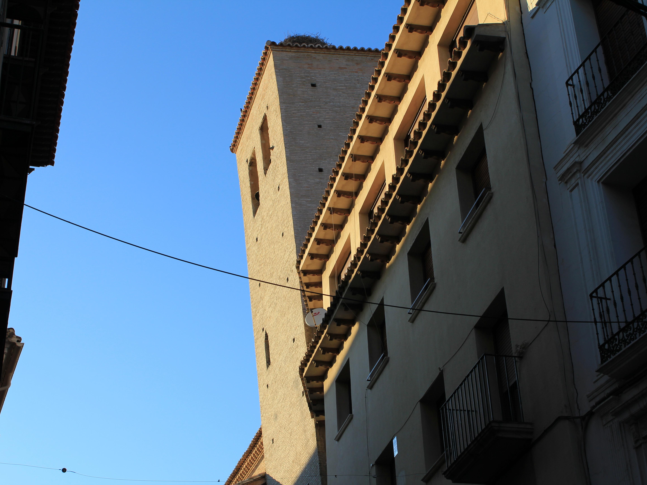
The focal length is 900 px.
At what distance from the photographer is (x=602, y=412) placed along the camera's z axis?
8280mm

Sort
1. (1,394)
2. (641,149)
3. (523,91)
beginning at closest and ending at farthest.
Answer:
(641,149)
(523,91)
(1,394)

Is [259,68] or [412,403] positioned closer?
[412,403]

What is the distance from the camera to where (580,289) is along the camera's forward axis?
9069 millimetres

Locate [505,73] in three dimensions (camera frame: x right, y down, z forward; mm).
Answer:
(2308, -2151, 11489)

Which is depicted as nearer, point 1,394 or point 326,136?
point 1,394

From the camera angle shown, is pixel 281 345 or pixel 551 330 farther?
pixel 281 345

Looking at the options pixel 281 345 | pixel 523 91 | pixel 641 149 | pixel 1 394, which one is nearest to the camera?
pixel 641 149

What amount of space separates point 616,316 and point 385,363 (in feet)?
22.7

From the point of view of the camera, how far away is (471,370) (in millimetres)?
10319

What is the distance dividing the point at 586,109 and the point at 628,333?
256 centimetres

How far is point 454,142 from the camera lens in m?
12.9

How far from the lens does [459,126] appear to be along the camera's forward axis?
12.8 metres

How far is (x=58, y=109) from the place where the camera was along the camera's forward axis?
13.9m

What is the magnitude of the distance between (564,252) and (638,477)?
8.57ft

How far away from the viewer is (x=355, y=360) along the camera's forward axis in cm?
1685

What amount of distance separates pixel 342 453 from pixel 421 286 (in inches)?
182

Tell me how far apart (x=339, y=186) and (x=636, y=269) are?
10418 millimetres

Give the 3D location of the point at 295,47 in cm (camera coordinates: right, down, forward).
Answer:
(-90, -616, 2842)

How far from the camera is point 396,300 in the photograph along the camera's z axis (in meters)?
14.7

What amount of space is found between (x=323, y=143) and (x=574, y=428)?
60.0ft

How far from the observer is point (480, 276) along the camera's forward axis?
37.1 ft

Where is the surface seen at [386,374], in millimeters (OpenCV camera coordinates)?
(1023, 2165, 14775)
